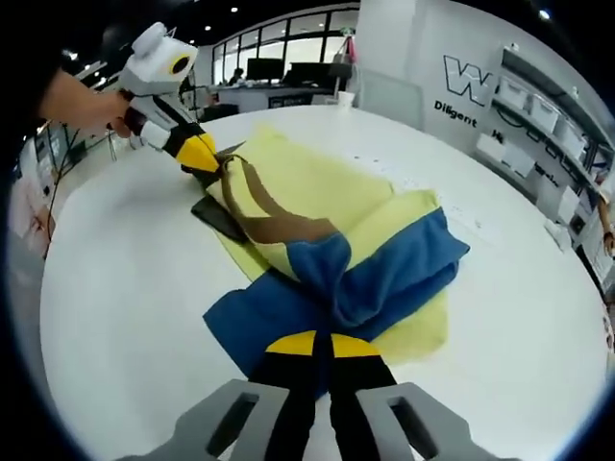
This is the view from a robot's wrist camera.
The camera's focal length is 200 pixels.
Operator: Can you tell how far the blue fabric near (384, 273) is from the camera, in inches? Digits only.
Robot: 5.2
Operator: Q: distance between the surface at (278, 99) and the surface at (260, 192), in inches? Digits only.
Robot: 80.7
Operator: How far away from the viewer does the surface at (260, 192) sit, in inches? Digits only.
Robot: 7.6
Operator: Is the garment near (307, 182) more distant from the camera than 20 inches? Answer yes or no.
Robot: no
